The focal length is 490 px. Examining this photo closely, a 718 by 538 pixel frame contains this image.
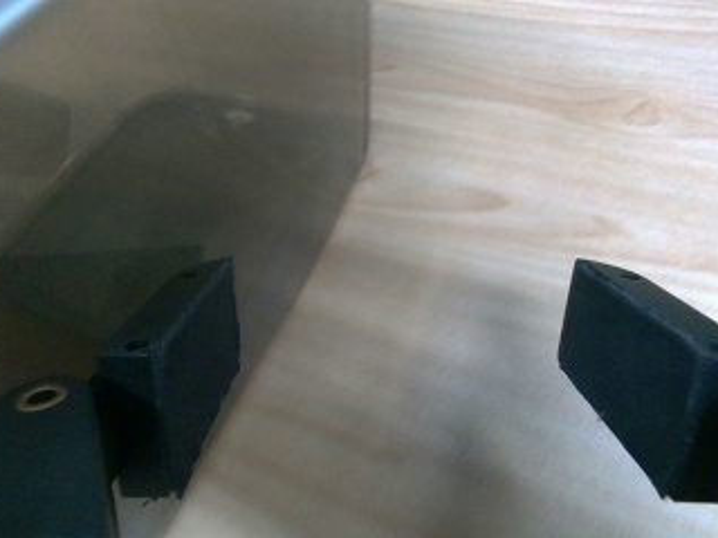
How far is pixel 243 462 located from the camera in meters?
0.135

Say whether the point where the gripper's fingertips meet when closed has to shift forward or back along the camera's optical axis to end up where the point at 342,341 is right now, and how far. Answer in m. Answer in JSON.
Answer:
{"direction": "forward", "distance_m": 0.039}

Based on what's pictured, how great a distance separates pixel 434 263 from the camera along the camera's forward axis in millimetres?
162

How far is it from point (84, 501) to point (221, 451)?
95mm

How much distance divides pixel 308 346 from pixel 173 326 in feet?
0.271

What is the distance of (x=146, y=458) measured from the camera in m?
0.068

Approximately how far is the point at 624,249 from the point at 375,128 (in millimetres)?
104

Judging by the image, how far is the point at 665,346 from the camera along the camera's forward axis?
73 millimetres

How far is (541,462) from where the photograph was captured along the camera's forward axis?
4.95 inches

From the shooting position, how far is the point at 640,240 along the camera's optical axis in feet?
0.517

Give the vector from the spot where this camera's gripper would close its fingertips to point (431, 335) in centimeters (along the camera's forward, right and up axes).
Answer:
(3.6, 1.5, -1.4)

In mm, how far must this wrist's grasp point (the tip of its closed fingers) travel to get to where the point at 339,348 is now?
44

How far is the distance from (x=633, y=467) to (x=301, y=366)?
0.092 m

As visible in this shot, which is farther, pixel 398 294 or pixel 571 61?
pixel 571 61

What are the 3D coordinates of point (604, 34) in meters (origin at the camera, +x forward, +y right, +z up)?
(0.217, 0.109, 0.104)

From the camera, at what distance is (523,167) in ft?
0.592

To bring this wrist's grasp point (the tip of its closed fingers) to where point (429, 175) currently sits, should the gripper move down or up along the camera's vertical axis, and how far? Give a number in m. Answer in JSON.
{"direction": "up", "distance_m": 0.041}

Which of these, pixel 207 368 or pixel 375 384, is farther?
pixel 375 384

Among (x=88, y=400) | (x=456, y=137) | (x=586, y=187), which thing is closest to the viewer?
(x=88, y=400)

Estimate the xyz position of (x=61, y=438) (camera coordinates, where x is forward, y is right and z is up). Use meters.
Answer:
(0.055, -0.034, -0.020)

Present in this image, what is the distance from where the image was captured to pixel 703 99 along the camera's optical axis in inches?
7.39

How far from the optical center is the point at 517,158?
183mm

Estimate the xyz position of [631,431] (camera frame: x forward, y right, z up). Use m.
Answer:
(0.081, 0.045, -0.027)

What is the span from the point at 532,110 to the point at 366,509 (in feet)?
0.522

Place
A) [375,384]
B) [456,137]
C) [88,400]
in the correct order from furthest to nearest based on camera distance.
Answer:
[456,137] → [375,384] → [88,400]
